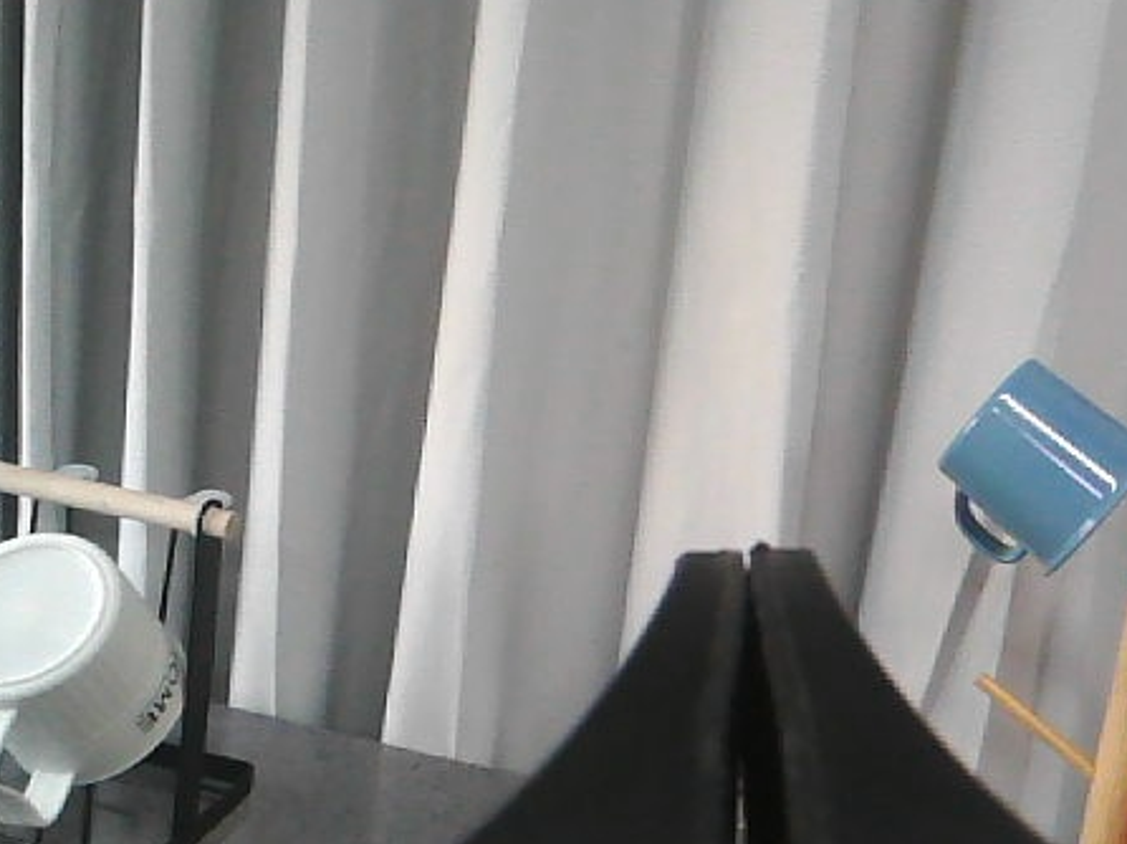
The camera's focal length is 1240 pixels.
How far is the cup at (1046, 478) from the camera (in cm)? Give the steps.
True size ≈ 6.6 cm
Endpoints: (976, 415), (1098, 525)
Apparent size = √((1098 - 976)² + (525 - 415)²) = 164 px
Distance = focal length × true size / apparent size = 1240 × 6.6 / 164 = 49.9 cm
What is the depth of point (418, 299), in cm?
75.6
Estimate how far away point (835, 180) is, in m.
0.662
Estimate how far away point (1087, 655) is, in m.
0.674
